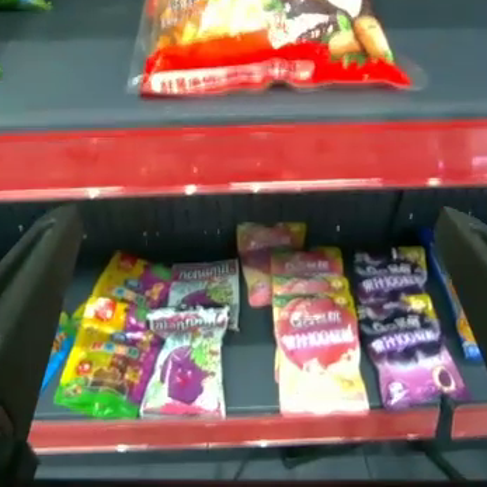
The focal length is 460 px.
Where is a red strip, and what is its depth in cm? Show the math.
Position in the image: (20, 166)
Endpoints: (216, 126), (218, 191)
Span in pixels = sqrt((218 - 216)^2 + (191 - 126)^2) = 65 px
Actual span: about 3.9 cm
Depth = focal length * actual span / span in pixels = 460 * 3.9 / 65 = 27.6 cm
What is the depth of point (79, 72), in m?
0.332
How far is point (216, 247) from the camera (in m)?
0.756
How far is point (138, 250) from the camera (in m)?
0.754
